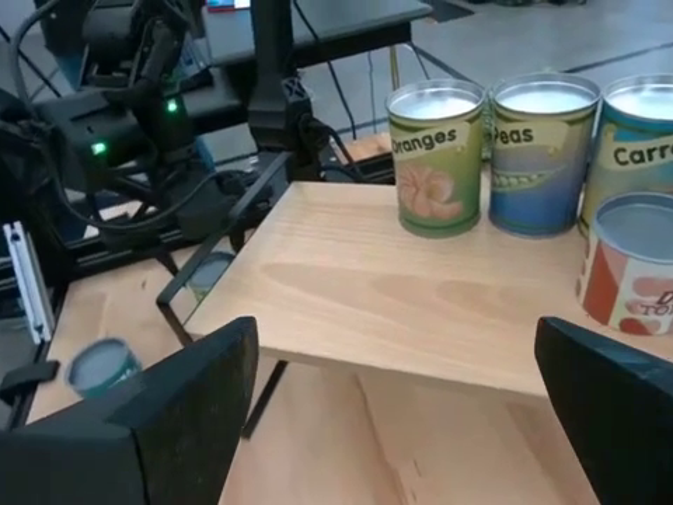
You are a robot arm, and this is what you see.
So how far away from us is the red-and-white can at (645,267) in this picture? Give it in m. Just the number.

0.220

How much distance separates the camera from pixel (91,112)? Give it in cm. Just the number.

38.2

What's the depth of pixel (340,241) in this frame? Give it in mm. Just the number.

367

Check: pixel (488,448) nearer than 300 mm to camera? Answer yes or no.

no

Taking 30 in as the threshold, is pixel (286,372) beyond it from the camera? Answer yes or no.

no

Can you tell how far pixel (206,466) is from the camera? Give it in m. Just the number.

0.080

